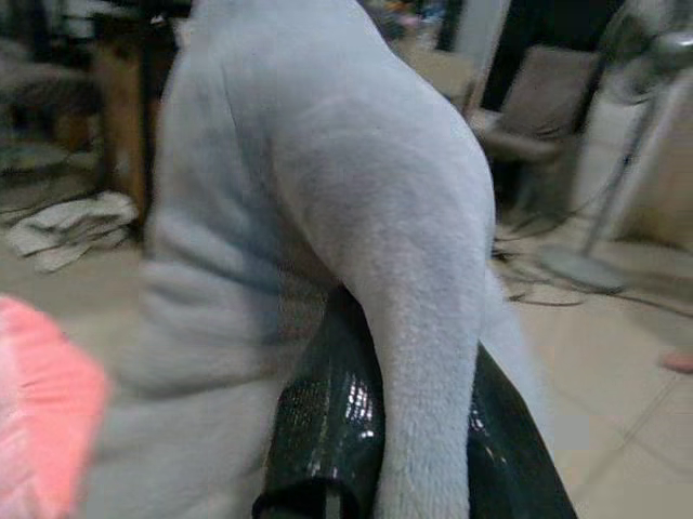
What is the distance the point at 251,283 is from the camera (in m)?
0.108

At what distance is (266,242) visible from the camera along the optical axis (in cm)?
10.8

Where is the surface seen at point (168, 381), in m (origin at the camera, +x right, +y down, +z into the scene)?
(-0.043, 0.029, 0.106)

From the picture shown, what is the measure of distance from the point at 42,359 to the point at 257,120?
1.310ft

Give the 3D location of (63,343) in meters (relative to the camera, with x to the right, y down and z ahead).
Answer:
(-0.270, 0.078, 0.414)

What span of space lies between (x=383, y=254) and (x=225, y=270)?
0.057 metres

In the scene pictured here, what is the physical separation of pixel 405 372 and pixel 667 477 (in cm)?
109.5

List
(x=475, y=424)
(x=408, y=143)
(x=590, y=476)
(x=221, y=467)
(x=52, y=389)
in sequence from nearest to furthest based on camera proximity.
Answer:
(x=475, y=424)
(x=408, y=143)
(x=221, y=467)
(x=52, y=389)
(x=590, y=476)

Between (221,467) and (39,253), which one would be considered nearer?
(221,467)

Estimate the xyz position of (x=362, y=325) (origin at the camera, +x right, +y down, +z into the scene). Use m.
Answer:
(0.002, 0.009, 0.064)

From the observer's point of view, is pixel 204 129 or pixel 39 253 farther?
pixel 39 253

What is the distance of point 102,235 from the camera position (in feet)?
3.635

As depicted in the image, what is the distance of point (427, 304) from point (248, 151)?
6.5 centimetres

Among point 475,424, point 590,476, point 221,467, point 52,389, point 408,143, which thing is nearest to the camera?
point 475,424

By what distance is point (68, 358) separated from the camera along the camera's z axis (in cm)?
39.8

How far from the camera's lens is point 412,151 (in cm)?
7.6

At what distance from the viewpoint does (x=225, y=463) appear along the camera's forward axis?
0.105 m

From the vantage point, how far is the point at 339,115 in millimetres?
86

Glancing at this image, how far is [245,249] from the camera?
109 millimetres

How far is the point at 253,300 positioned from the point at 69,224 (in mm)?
1157

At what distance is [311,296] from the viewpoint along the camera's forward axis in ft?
0.367

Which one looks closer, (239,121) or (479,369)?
(479,369)

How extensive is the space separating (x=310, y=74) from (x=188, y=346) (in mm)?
70
